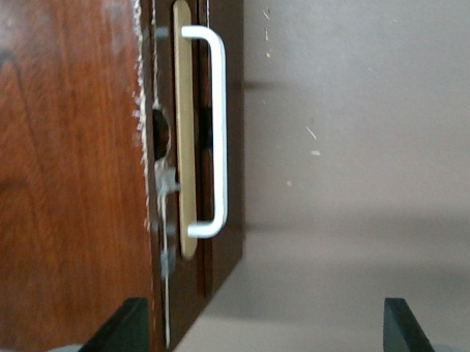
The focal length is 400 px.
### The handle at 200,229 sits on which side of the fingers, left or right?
Left for the handle at 200,229.

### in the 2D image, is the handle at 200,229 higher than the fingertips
Yes.

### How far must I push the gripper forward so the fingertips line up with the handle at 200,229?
I'd say 6.2 inches.

